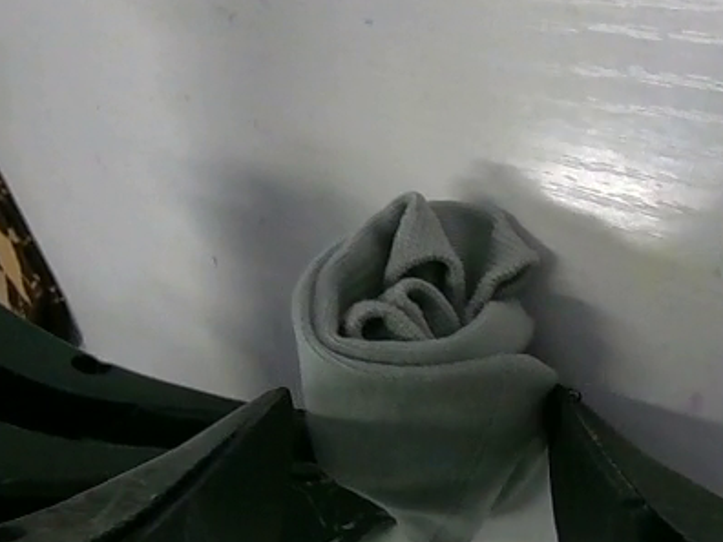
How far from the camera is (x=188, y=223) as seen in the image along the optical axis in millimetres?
245

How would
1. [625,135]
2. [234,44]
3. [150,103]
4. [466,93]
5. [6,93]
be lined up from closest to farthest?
[625,135] < [466,93] < [234,44] < [150,103] < [6,93]

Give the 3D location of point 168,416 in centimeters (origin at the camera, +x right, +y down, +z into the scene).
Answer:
(-4.5, 3.5, 17.4)

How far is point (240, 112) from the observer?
0.675 ft

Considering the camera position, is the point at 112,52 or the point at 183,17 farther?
the point at 112,52

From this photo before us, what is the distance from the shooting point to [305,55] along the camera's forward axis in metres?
0.178

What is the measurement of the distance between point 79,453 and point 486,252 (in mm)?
96

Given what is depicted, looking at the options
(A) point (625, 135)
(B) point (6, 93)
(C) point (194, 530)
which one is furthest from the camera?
(B) point (6, 93)

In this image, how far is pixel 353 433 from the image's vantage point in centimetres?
13.8

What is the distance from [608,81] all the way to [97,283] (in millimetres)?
256

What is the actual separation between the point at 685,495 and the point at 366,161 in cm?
10.9

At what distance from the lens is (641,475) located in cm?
9.2

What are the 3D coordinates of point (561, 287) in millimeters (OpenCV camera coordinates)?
(39, 3, 138)

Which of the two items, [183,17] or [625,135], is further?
[183,17]

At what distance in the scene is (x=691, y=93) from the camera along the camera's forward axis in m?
0.110

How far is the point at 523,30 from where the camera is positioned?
0.130 metres

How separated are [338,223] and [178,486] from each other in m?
0.101

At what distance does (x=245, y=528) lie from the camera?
114 mm

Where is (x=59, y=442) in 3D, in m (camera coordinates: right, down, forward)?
(-0.064, 0.037, 0.159)

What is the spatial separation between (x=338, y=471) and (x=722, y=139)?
94 mm

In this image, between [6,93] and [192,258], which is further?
[6,93]

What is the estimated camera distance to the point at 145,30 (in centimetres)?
23.3

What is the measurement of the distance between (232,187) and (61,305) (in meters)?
0.182
